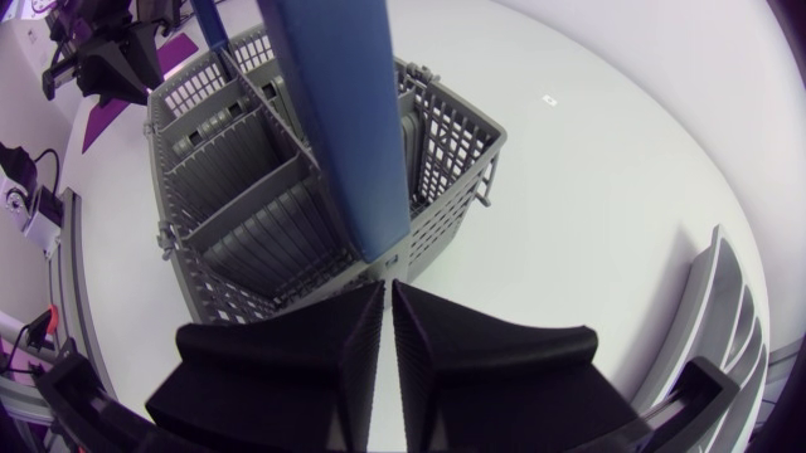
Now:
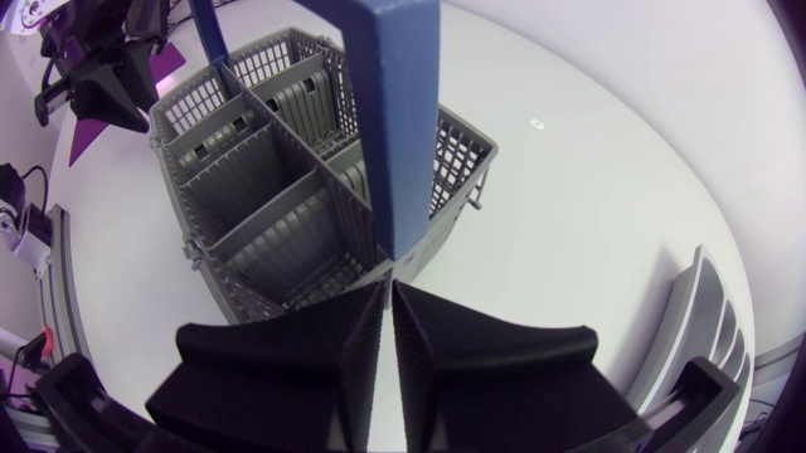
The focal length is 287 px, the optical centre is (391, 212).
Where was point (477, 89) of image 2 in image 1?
[488, 67]
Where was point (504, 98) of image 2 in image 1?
[515, 75]
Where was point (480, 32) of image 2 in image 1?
[491, 14]
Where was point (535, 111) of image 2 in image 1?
[547, 88]
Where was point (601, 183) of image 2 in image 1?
[616, 159]
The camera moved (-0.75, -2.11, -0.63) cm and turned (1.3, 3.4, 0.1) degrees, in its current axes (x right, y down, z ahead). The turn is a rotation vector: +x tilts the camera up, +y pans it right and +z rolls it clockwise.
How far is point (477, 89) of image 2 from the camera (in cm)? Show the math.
Same point in image 1: (488, 67)
Lens distortion: too large to triangulate
Depth by eye ≈ 35.1 cm
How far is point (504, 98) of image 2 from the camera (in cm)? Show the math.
Same point in image 1: (515, 75)
Lens distortion: too large to triangulate
Depth by eye ≈ 34.6 cm
